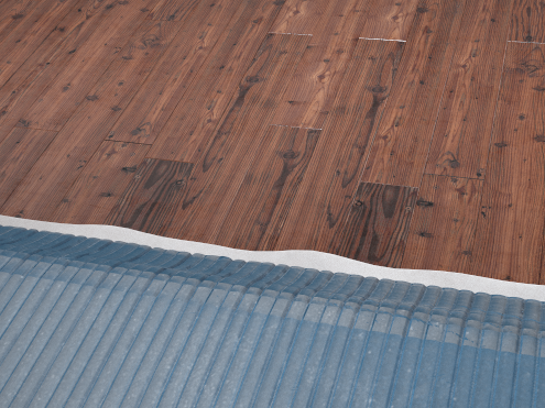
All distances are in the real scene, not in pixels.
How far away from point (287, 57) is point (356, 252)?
76cm

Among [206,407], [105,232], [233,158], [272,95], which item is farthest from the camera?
[272,95]

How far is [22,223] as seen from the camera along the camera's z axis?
2225mm

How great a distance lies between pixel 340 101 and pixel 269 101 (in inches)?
7.3

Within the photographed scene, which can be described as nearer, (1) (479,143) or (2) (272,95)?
(1) (479,143)

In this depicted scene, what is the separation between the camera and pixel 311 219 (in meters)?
2.13

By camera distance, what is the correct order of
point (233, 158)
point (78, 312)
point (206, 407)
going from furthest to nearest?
1. point (233, 158)
2. point (78, 312)
3. point (206, 407)

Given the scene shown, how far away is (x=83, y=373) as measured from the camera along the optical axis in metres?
1.51

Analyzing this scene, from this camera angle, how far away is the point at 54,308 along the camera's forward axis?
1.61m

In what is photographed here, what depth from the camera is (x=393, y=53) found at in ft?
8.42

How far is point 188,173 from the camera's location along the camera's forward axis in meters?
2.30

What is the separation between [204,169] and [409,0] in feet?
2.91

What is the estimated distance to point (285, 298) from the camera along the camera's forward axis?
157cm

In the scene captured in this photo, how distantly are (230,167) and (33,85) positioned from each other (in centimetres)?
71

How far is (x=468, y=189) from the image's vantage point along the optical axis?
214 cm

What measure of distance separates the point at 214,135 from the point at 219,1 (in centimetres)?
67

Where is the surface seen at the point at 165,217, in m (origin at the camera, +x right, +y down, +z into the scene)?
(-0.24, 0.03, 2.19)

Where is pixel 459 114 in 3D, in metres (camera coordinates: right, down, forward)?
(0.45, -0.21, 2.34)

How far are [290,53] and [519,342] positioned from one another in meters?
1.35

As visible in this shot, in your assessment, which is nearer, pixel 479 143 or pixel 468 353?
pixel 468 353

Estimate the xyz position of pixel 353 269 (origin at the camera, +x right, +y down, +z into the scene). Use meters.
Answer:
(0.16, 0.13, 1.98)

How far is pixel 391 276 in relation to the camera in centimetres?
197

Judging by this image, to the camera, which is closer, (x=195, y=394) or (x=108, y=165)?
(x=195, y=394)
